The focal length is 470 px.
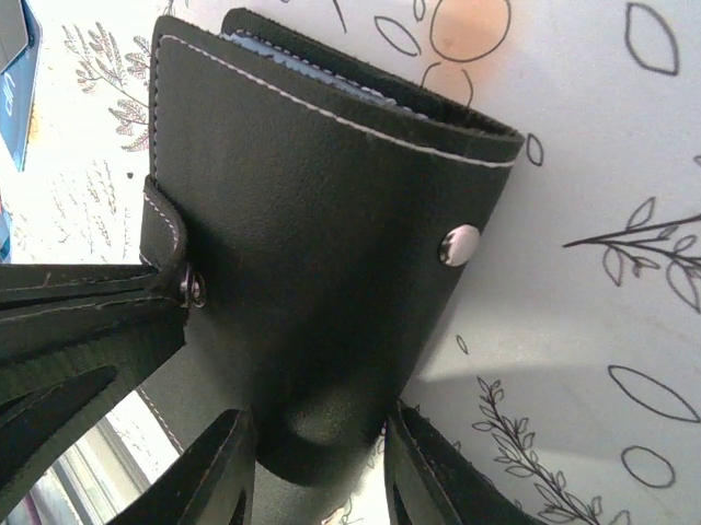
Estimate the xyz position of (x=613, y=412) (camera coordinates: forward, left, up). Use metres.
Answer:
(0.070, -0.038, -0.022)

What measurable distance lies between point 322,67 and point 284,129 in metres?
0.019

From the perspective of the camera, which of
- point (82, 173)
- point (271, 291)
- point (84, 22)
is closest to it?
point (271, 291)

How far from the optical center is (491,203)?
0.072 m

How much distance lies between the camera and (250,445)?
90 mm

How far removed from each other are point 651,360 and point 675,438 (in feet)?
0.036

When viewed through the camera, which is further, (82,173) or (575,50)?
(82,173)

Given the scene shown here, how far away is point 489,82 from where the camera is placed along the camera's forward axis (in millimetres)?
72

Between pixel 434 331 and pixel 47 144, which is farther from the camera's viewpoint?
pixel 47 144

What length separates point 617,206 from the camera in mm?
65

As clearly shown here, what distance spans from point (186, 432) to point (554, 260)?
104 millimetres

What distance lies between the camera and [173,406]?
0.413ft

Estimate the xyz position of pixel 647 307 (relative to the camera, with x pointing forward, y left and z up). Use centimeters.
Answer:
(6.5, -3.9, -0.6)

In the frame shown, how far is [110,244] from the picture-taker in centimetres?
17.4

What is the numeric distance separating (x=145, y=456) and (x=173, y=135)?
0.158 metres

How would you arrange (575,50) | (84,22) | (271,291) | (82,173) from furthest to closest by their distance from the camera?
1. (82,173)
2. (84,22)
3. (271,291)
4. (575,50)

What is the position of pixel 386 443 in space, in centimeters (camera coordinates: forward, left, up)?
(9.2, -0.7, -3.5)

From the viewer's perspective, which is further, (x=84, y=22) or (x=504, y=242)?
(x=84, y=22)

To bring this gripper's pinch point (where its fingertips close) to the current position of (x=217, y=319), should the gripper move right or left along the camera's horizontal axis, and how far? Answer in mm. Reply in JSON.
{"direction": "left", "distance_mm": 23}

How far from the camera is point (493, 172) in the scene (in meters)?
0.067

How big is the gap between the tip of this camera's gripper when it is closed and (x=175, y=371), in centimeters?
4.8

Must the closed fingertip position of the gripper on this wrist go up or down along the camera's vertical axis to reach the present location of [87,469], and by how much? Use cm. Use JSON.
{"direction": "down", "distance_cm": 8.4}

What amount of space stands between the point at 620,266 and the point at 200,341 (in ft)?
0.273

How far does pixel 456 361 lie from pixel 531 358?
1.4 centimetres

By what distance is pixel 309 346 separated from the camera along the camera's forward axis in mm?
83

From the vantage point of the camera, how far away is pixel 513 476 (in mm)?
83

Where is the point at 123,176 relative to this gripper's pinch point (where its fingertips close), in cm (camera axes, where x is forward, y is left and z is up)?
(6.0, 7.3, 6.4)
